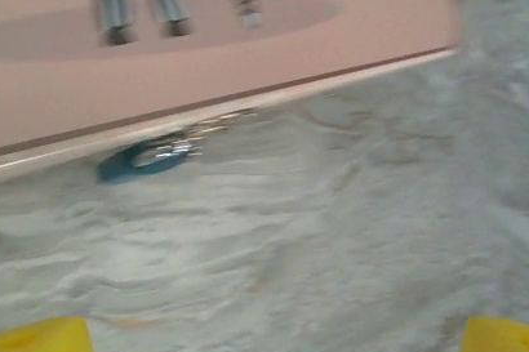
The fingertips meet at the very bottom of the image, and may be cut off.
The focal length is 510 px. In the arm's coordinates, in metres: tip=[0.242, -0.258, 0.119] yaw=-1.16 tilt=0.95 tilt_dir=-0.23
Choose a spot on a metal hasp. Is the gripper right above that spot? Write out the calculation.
Metal hasp: at (156, 155)
Going straight down, the gripper lands at: (77, 320)
Offset right in the image ≈ 0.008 m
Offset up in the image ≈ 0.052 m
Image right, in the arm's axes = (cos(yaw), sin(yaw)) = (cos(-1.16), sin(-1.16)) = (0.399, -0.917)
Image up, in the arm's axes = (-sin(yaw), cos(yaw)) = (0.917, 0.399)
Move = offset right · image right + offset up · image up = 0.008 · (0.399, -0.917) + 0.052 · (0.917, 0.399) = (0.051, 0.013) m
New position = tip + move = (0.242, -0.258) + (0.051, 0.013) = (0.293, -0.245) m
Length of the move = √(0.051² + 0.013²) = 0.053 m
Lined up (within 0.02 m)? 0.053 ≥ 0.02, so no
